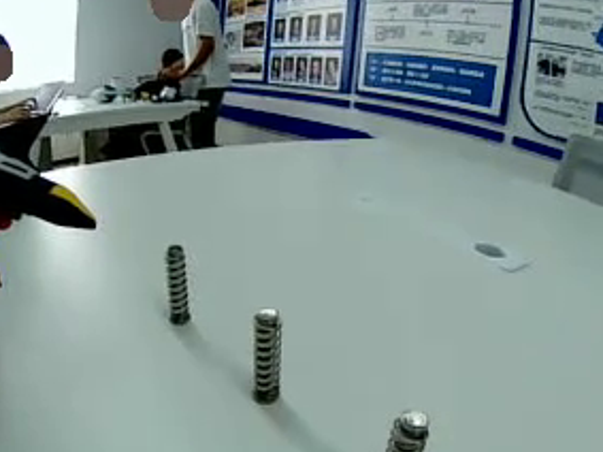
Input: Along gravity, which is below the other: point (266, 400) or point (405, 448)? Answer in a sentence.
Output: Of point (266, 400) and point (405, 448), point (266, 400) is lower.
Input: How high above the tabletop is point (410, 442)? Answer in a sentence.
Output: Point (410, 442) is 5.1 cm above the tabletop.
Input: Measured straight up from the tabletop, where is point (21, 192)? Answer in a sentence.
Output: Point (21, 192) is 9.7 cm above the tabletop.
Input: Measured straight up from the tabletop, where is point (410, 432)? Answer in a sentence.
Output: Measured up from the tabletop, point (410, 432) is at 5.5 cm.
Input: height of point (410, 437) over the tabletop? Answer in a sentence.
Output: Point (410, 437) is 5.3 cm above the tabletop.
